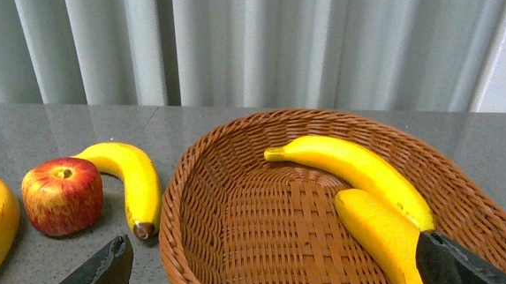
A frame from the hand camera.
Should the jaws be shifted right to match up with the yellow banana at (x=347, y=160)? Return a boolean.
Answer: true
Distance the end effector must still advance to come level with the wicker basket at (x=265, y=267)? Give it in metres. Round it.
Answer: 0.13 metres
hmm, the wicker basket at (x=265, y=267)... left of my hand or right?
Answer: right
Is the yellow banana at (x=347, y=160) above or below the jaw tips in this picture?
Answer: above
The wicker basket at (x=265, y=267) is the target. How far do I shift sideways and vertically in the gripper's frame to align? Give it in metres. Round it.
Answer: 0.02 metres to the right; 0.15 metres down
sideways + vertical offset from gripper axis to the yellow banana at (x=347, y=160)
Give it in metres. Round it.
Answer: 0.11 metres to the right; 0.11 metres down
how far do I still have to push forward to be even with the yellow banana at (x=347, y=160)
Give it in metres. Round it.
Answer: 0.25 metres
